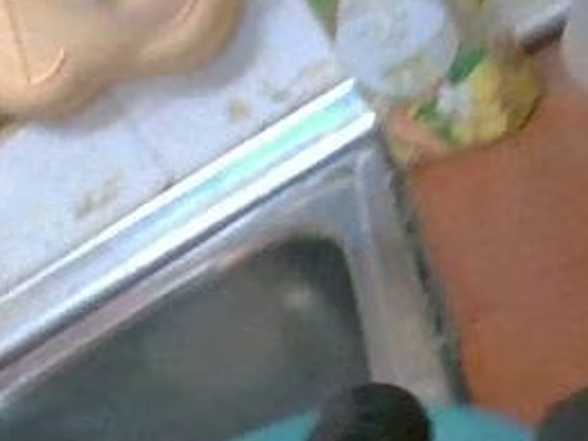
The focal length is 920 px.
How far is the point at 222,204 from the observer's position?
1.829ft

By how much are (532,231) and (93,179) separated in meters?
0.331

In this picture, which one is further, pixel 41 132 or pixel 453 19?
pixel 41 132

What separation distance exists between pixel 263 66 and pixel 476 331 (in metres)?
0.291

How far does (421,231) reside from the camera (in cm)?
40.4

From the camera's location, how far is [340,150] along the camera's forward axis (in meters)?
0.530

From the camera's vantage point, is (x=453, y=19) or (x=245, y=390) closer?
(x=453, y=19)

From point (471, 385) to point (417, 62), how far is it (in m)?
0.183

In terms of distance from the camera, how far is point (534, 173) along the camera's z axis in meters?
0.386

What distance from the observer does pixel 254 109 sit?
575 millimetres

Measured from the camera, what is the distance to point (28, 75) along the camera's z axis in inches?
21.84

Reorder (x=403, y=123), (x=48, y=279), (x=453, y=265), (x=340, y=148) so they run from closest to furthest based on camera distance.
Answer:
(x=453, y=265), (x=403, y=123), (x=340, y=148), (x=48, y=279)

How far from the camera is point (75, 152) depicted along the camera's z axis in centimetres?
59.1

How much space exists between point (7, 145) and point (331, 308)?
23.9cm

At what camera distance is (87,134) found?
586mm

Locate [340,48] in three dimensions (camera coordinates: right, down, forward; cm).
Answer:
(2.3, -8.1, 44.5)

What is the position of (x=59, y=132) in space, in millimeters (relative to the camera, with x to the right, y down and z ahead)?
(-142, -52, 587)

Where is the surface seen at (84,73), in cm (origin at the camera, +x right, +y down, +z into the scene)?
(-11.9, -8.3, 55.5)

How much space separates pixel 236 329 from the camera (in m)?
0.518

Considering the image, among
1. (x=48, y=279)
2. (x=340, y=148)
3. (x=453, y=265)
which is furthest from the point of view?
(x=48, y=279)

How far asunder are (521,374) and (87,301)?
358 millimetres

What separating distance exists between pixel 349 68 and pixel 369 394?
367 millimetres

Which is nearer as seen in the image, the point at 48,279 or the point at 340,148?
the point at 340,148
